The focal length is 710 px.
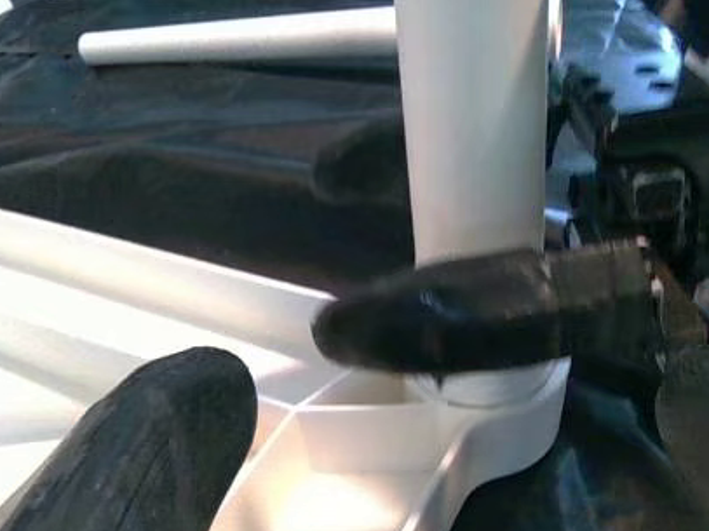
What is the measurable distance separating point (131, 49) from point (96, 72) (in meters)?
0.032

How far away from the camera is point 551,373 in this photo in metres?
0.179

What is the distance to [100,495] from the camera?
2.54 inches

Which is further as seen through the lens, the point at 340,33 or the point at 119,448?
the point at 340,33

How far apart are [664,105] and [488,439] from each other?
3.53 inches

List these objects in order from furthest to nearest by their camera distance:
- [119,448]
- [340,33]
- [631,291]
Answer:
[340,33], [631,291], [119,448]

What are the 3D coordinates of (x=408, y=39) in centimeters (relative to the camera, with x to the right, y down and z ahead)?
(1.1, -4.6, 14.7)

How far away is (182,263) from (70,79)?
283mm

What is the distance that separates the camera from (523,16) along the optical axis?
13.8 centimetres

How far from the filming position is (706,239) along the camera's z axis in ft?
0.501

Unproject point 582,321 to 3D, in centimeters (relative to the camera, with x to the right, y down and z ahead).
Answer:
(4.4, 1.1, 13.3)

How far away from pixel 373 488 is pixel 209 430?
103 mm

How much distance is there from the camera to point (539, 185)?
0.158 metres

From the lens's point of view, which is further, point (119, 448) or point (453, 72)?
point (453, 72)

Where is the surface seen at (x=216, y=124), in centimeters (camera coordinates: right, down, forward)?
(-6.4, -6.6, 33.9)

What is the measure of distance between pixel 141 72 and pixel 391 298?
35.2 centimetres

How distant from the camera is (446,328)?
0.433ft

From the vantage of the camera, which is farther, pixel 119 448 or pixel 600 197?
pixel 600 197

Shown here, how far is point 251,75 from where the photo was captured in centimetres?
40.7

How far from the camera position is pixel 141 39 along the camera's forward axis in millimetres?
436

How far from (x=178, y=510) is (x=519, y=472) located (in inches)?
5.21

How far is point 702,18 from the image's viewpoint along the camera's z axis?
13.5 centimetres

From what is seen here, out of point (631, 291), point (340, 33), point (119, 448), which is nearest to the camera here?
point (119, 448)
